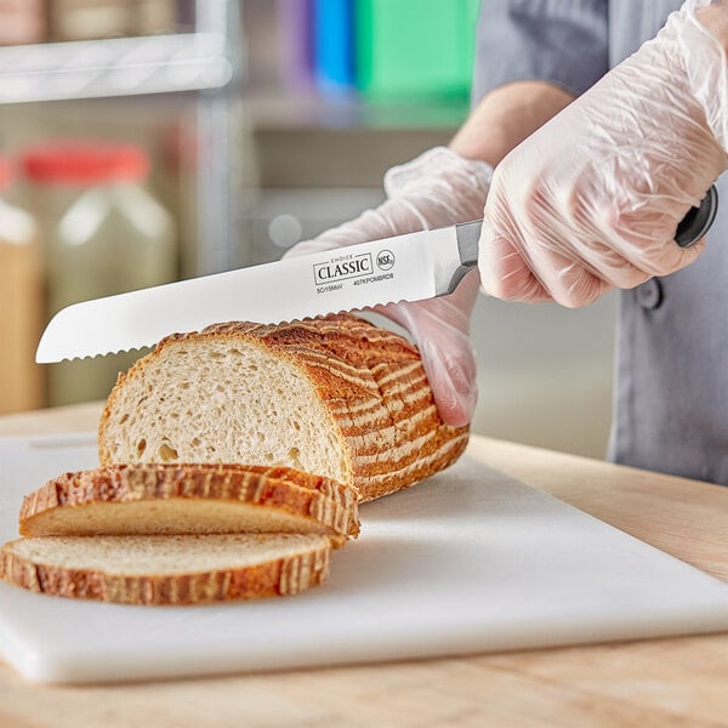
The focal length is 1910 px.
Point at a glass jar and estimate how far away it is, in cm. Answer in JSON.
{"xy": [96, 243], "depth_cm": 164.2}
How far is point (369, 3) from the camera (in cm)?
154.2
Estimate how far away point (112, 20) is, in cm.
161.0
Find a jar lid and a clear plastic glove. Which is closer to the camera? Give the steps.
Jar lid: at (85, 163), depth ≈ 163.1 cm
Clear plastic glove: at (442, 317), depth ≈ 100.2 cm
Depths: 100.2 < 163.1
Answer: clear plastic glove
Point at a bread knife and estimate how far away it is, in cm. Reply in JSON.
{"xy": [288, 289], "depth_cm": 92.2}
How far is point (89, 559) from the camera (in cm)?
78.4
